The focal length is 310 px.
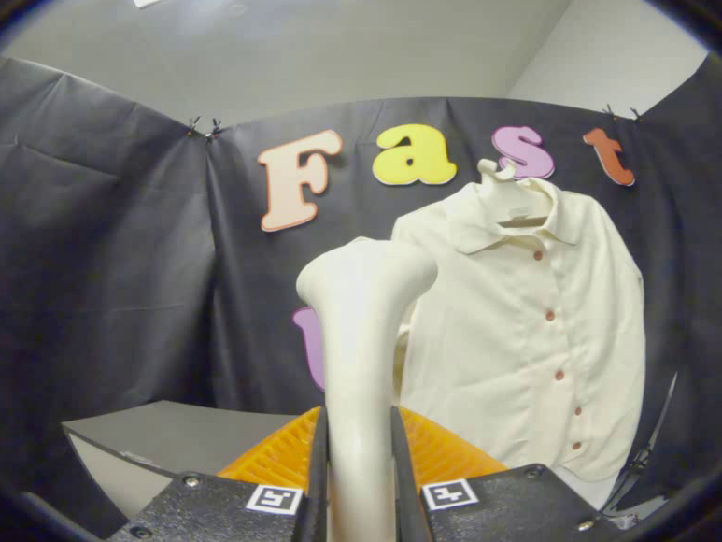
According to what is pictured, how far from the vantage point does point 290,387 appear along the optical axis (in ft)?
2.360

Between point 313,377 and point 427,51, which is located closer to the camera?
point 313,377

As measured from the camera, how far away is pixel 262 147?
886 millimetres

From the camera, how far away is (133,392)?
1.578 ft

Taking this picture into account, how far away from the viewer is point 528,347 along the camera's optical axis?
0.351 meters

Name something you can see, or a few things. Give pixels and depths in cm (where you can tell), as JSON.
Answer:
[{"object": "pale buttoned shirt", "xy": [543, 323], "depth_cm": 35.8}, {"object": "hanger", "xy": [505, 196]}, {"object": "garment steamer", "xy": [361, 350], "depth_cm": 14.7}]

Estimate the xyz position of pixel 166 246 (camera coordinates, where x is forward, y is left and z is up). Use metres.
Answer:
(0.674, 0.500, 0.076)

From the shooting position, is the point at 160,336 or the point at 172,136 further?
the point at 172,136

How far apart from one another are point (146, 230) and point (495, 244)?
766 millimetres

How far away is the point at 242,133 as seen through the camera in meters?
0.918

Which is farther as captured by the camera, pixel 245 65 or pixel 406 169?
pixel 245 65

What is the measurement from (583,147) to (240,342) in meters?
1.323

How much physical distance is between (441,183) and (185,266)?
71.6 centimetres

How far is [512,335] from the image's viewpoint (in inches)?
14.18

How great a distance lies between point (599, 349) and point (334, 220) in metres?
0.679

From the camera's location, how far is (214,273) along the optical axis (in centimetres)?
75.4

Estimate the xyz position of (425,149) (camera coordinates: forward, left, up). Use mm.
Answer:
(809, -185, 402)

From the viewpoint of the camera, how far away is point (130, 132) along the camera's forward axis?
55.7 cm
